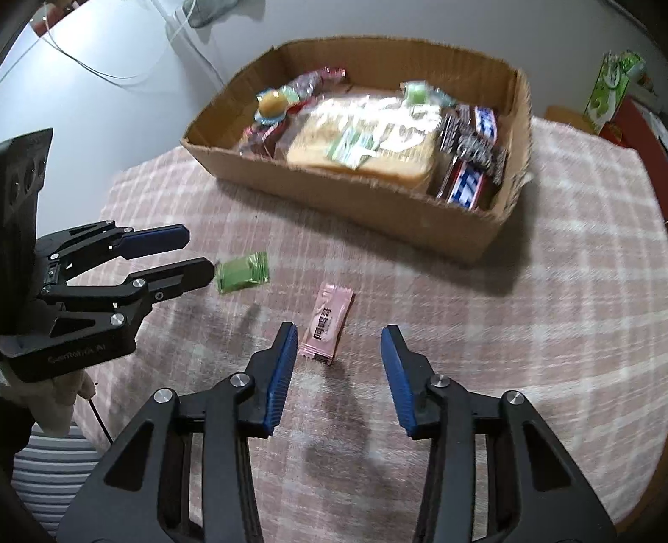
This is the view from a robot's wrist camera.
**Question:** How far away from the viewer does pixel 458,317 sit?
a) 0.305 meters
b) 0.142 meters
c) 0.653 meters
**Answer:** b)

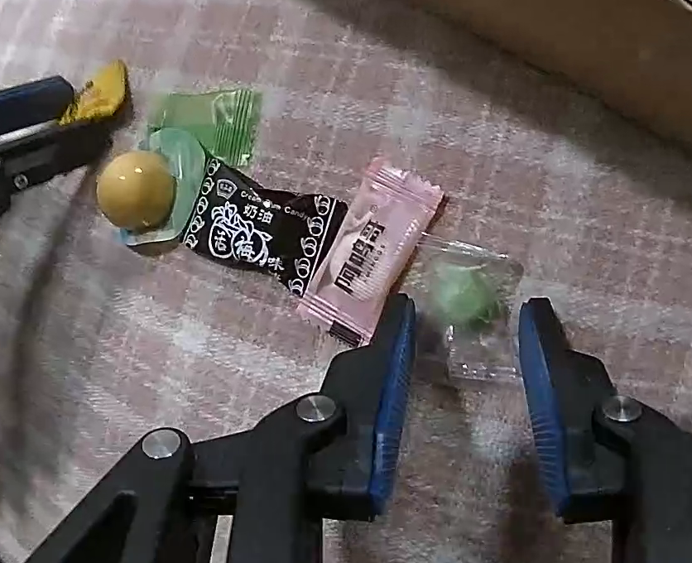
**Question:** How far away from the viewer does pixel 216,106 sit?
a) 0.158 meters
b) 0.334 meters
**Answer:** a)

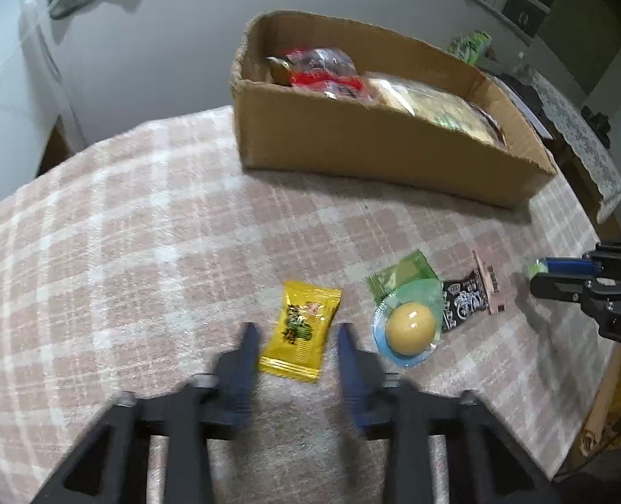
**Question:** How far away from the viewer does pixel 173,279 sit?
a) 0.178 meters
b) 0.254 meters
c) 0.088 meters
d) 0.125 meters
**Answer:** d)

